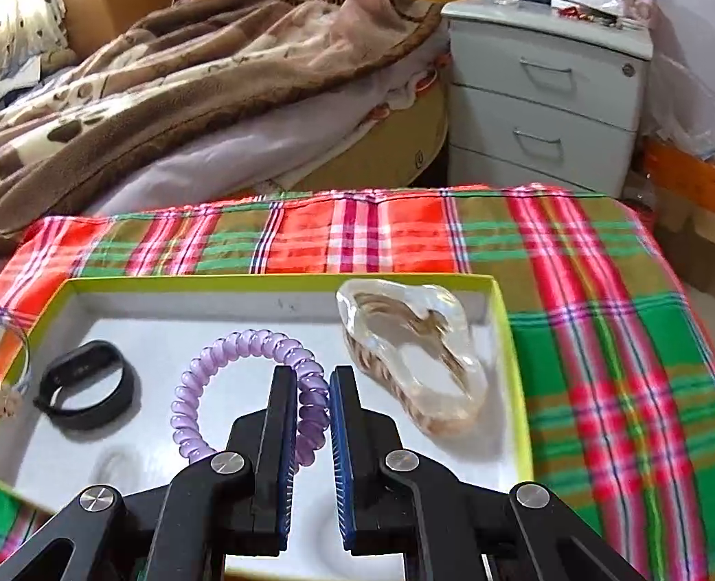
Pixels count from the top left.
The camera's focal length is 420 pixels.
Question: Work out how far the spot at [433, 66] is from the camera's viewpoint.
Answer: approx. 80.7cm

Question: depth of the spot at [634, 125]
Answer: approx. 59.7cm

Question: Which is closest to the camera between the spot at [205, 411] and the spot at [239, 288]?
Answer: the spot at [205, 411]

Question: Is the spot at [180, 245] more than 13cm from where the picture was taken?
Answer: yes

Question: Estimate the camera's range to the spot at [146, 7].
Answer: approx. 142.1cm

